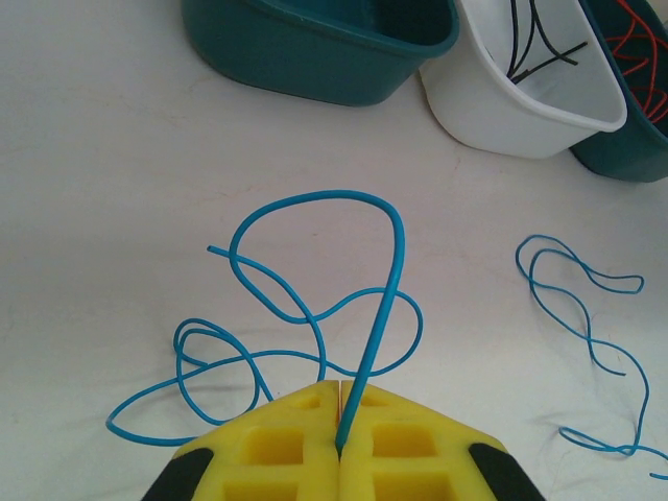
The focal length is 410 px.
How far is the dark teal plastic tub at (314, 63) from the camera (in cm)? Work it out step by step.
True span ≈ 13.8 cm
Opposite edges: (196, 53), (444, 53)
Apparent span = 444 - 196 = 248 px
Distance = focal length * true span / apparent span = 410 * 13.8 / 248 = 22.8 cm
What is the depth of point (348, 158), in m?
0.254
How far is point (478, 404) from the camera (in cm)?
22.8
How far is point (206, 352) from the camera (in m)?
0.175
